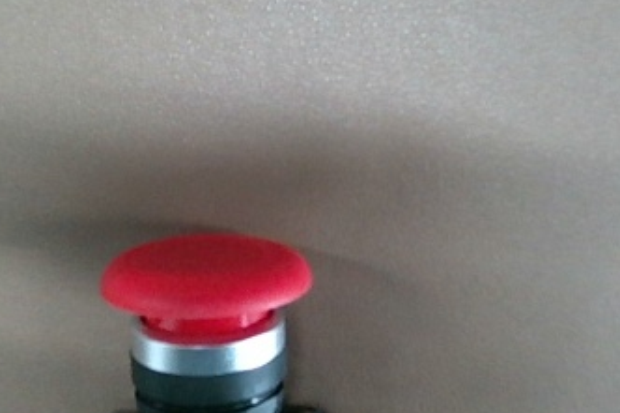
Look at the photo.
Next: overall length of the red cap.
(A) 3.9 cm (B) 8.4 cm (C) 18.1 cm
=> A
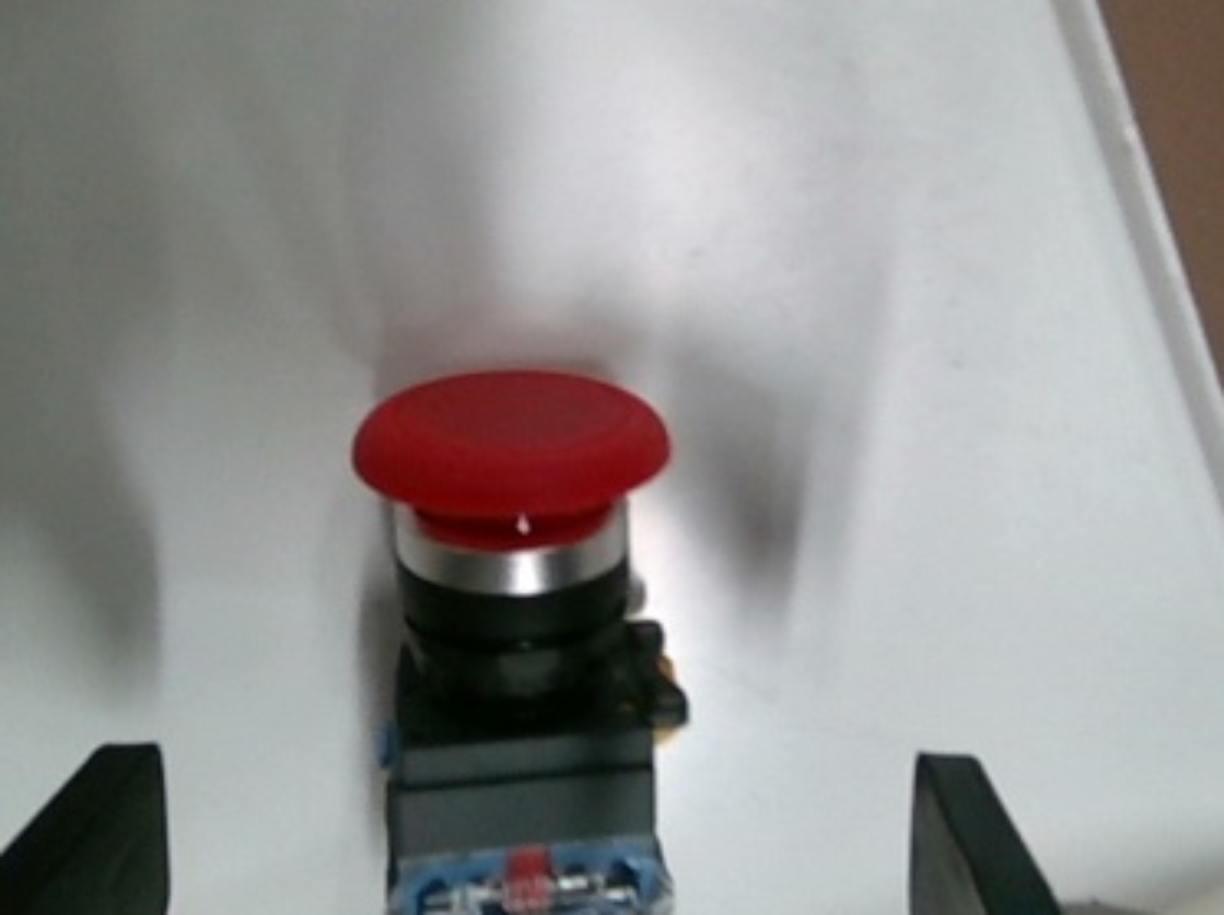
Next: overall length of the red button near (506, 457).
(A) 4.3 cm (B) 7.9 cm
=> A
